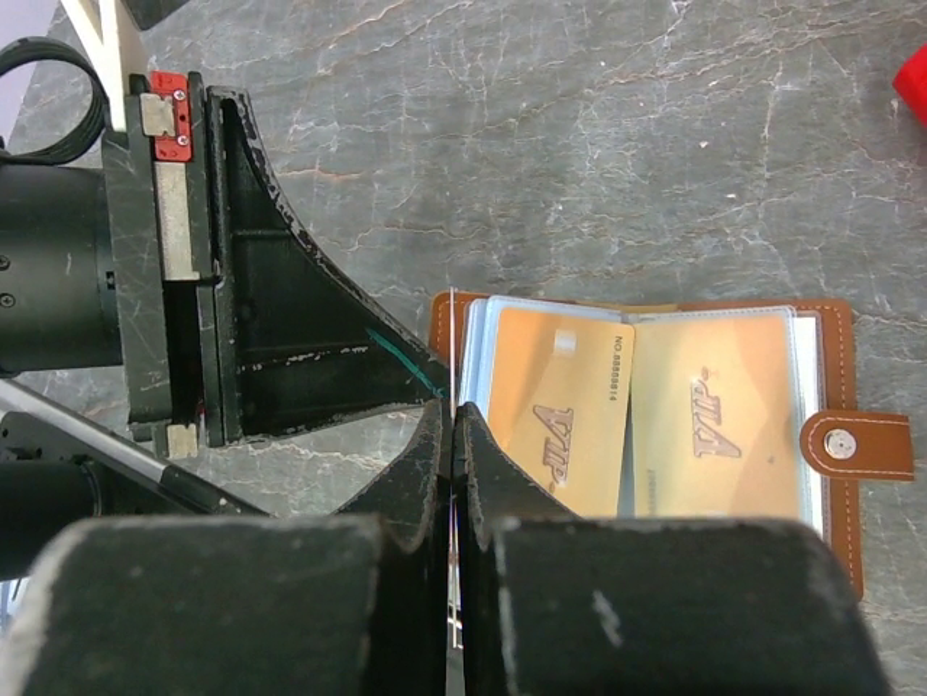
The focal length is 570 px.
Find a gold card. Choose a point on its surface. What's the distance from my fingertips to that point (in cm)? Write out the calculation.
Where the fingertips would meet: pixel (452, 417), depth: about 14.9 cm
Gold card: pixel (561, 369), depth: about 21.5 cm
Forward = object depth - fingertip depth = 21.5 - 14.9 = 6.6 cm
Right of the fingertips: about 4.0 cm
Down from the fingertips: about -1.0 cm
Total distance = sqrt(forward^2 + right^2 + down^2) = sqrt(6.6^2 + 4.0^2 + (-1.0)^2) = 7.8 cm
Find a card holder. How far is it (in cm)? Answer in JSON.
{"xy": [850, 445], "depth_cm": 17.5}
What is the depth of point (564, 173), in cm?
25.8
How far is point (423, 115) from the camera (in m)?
0.294
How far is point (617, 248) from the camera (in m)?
0.242
